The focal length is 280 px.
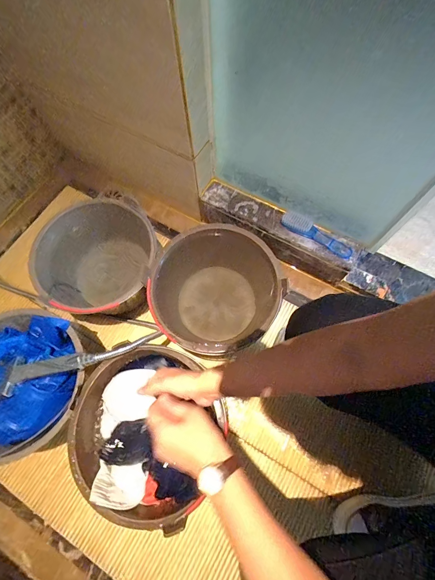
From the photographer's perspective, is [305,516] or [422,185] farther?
[305,516]

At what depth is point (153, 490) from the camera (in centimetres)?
48.2

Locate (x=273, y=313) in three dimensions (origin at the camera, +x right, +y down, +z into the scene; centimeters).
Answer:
(11.1, 4.7, 56.4)

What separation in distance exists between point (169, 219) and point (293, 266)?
0.430 meters

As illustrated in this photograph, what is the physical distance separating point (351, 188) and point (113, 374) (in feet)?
1.972

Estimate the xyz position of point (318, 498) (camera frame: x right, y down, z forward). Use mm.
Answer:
(215, 441, 603)

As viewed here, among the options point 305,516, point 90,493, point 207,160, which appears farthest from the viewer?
point 207,160

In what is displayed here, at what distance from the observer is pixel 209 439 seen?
0.371 meters

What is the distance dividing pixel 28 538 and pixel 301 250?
89.0cm

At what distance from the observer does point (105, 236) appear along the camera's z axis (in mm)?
730

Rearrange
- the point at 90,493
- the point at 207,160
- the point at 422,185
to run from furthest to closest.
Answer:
the point at 207,160
the point at 422,185
the point at 90,493

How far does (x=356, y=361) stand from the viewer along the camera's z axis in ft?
1.073

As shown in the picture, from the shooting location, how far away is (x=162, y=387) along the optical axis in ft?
1.501

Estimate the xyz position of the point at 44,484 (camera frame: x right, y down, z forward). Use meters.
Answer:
(-0.383, 0.431, 0.630)

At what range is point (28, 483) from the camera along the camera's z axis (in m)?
0.631

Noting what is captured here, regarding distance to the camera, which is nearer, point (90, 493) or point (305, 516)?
point (90, 493)

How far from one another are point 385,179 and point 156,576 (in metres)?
0.892

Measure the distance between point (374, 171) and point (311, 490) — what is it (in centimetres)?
65.7

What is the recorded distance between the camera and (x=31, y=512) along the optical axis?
24.72 inches

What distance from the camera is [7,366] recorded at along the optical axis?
596 mm

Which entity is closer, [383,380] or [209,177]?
[383,380]

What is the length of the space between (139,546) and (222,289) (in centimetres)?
58.0

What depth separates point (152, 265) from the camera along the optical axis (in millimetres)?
620
